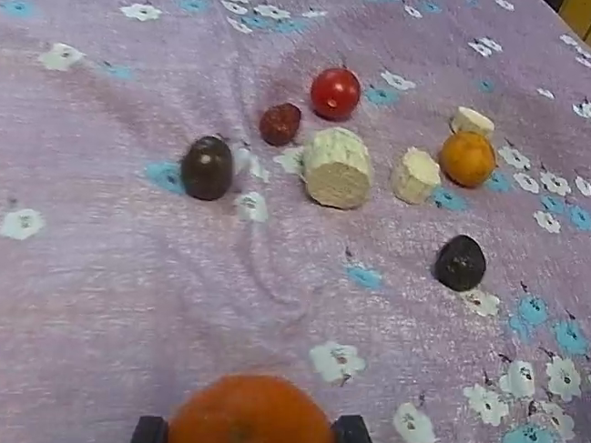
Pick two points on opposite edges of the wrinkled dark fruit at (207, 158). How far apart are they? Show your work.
True span ~ 2.8 cm
Edge pixels: (207, 135), (207, 200)
Apparent span = 200 - 135 = 65 px
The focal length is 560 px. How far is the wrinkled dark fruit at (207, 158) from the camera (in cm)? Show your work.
Depth = focal length * true span / apparent span = 560 * 2.8 / 65 = 24.1 cm
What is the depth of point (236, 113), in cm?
28.1
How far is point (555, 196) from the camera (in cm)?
33.1
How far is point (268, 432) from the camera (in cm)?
10.4
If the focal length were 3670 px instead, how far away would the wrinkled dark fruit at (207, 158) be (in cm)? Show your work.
Depth = focal length * true span / apparent span = 3670 * 2.8 / 65 = 158.1 cm
